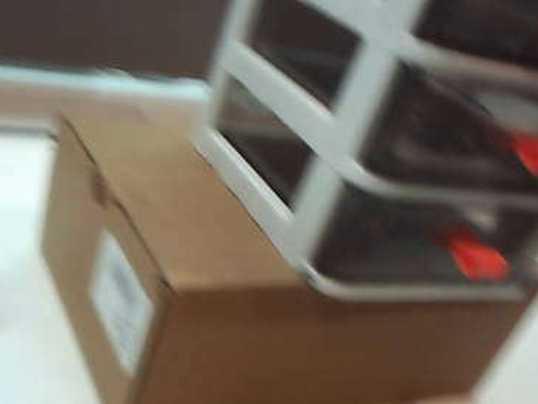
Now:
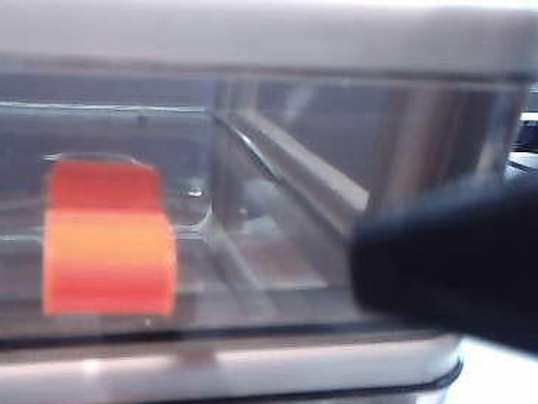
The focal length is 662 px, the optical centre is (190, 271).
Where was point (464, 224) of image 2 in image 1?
out of view
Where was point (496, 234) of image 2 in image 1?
out of view
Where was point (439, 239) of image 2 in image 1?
out of view
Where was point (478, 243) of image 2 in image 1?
out of view
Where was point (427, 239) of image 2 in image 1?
out of view
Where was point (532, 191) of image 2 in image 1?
out of view
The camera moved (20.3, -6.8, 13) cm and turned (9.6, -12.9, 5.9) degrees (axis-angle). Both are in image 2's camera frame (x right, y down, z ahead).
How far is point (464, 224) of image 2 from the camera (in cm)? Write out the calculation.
In image 1: out of view, so can't triangulate
Depth by eye ≈ 8.0 cm
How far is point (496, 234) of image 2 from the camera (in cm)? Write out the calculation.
In image 1: out of view, so can't triangulate
Depth by eye ≈ 7.8 cm
